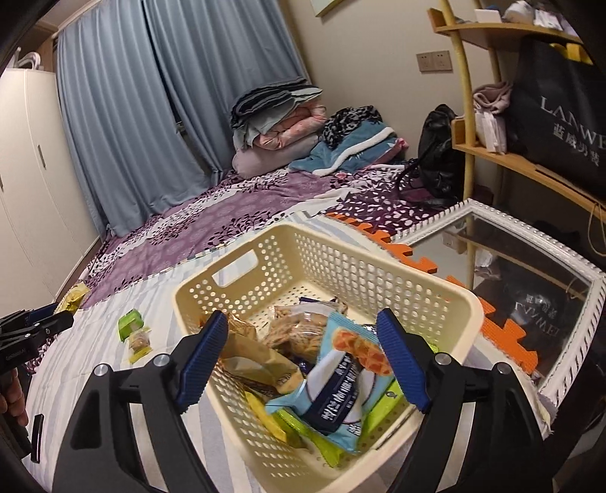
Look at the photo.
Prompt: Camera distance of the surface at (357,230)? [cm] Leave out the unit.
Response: 45.8

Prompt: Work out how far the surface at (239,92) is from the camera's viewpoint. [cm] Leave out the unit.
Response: 138.2

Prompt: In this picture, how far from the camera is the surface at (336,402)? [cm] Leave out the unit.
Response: 13.4

